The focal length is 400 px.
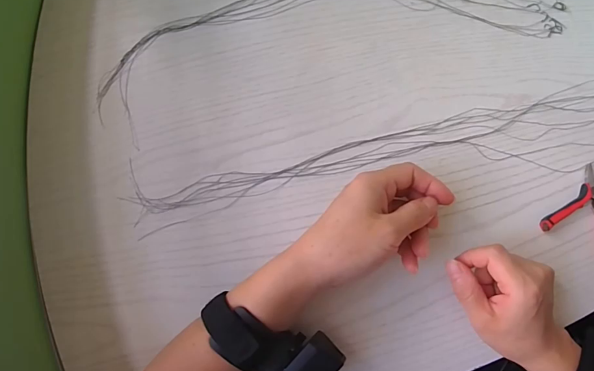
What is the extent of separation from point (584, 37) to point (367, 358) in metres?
0.392

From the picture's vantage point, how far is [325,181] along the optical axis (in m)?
0.314

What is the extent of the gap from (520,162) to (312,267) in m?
0.208

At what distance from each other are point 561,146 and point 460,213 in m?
0.125

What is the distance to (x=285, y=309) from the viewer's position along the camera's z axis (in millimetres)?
251

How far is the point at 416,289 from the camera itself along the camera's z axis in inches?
11.87

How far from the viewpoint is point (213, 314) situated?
0.249 meters

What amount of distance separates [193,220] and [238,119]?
3.46 inches

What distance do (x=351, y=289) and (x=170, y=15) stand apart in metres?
0.290

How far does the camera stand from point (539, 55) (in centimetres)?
32.5

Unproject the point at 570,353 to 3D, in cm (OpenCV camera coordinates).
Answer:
(20.6, 14.6, 24.7)

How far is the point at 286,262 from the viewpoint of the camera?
0.251 m

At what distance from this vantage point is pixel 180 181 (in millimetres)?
318

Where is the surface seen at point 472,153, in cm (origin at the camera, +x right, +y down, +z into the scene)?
(14.7, -2.6, 31.3)

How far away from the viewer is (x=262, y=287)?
9.71 inches

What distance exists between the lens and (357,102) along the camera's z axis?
0.325 meters

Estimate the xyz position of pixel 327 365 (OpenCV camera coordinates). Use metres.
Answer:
(0.013, 0.123, 0.256)

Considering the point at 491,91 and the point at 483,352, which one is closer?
the point at 483,352

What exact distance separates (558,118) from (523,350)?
0.720 feet

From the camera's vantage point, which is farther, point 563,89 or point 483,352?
point 563,89
